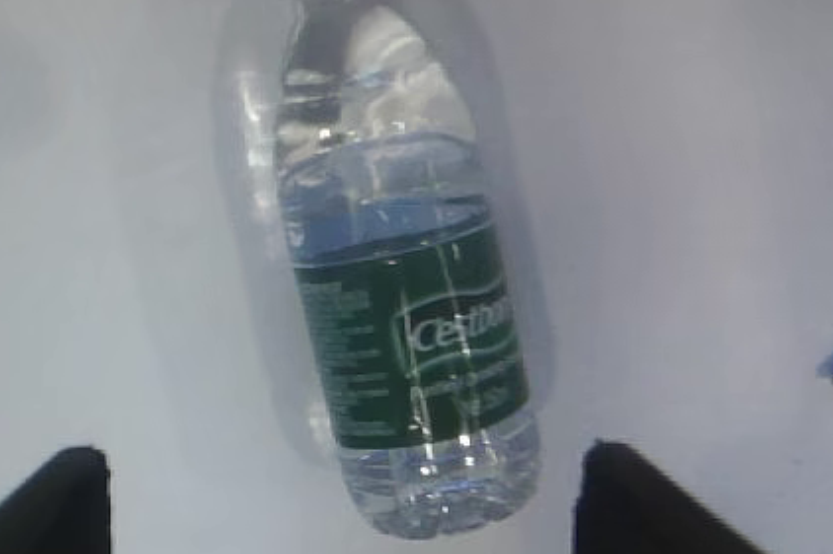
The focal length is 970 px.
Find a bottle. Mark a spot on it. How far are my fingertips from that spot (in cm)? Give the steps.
Where the fingertips would meet: pixel (344, 515), depth ≈ 12.0 cm
Bottle: pixel (393, 247), depth ≈ 25.5 cm
Ahead = object depth - fingertip depth = 25.5 - 12.0 = 13.5 cm
Right of the fingertips ≈ 1.5 cm
Down from the fingertips ≈ -3.5 cm
Total distance = √(ahead² + right² + down²) = √(13.5² + 1.5² + (-3.5)²) = 14.0 cm
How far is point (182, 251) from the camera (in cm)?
30.9
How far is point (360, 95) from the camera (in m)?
0.257
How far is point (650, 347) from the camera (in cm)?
32.1
